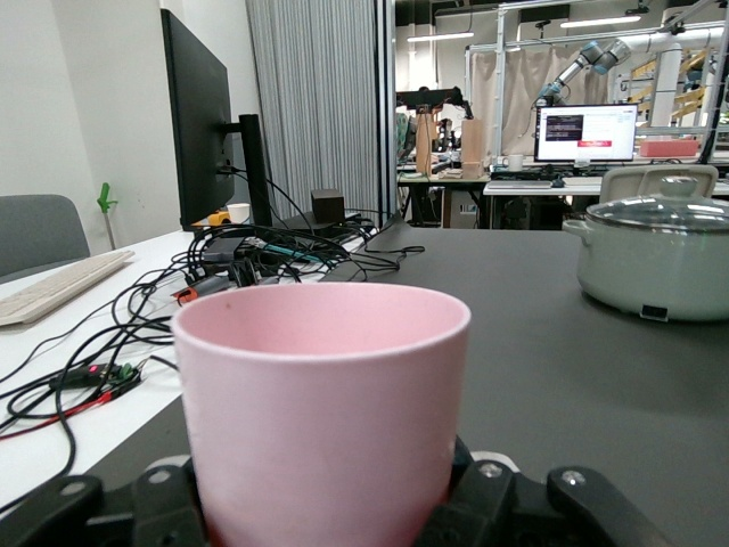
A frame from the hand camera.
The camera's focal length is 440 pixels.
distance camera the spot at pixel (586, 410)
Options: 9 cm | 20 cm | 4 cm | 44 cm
44 cm
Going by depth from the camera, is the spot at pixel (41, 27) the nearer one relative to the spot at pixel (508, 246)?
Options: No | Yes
No
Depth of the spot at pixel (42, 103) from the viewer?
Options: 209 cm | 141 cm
209 cm
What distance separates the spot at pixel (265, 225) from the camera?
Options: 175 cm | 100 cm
100 cm
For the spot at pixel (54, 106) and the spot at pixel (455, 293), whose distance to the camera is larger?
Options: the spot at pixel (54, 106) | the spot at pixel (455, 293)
the spot at pixel (54, 106)
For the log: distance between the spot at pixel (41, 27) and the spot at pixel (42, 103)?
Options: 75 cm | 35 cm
35 cm
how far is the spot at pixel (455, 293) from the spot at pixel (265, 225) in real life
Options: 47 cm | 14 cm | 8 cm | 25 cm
47 cm
